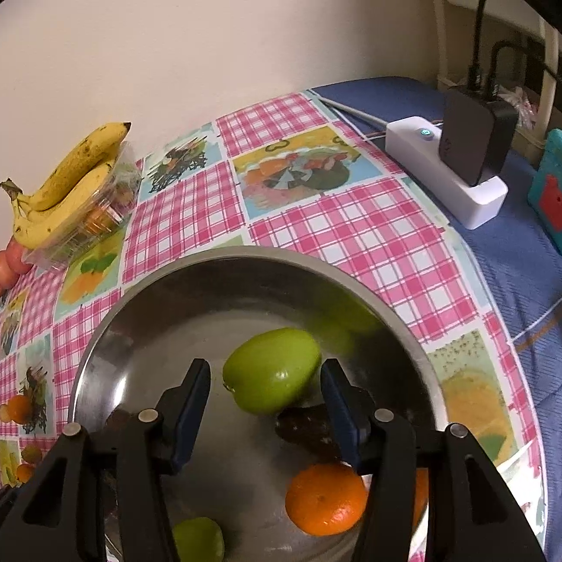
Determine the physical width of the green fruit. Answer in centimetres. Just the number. 4.8
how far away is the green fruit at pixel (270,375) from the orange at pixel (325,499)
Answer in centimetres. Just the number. 6.3
